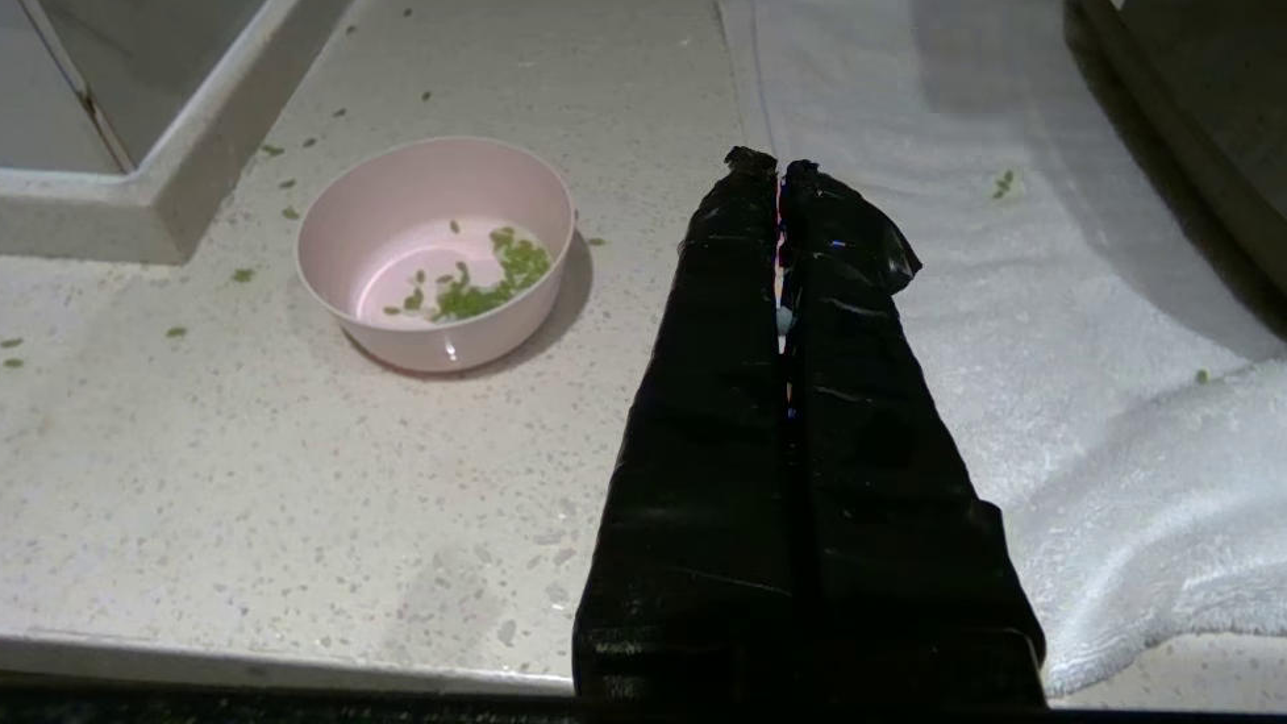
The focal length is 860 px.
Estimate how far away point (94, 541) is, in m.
0.319
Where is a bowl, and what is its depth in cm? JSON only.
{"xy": [415, 225], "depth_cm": 42.2}
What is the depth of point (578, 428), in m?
0.359
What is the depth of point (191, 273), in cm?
41.0
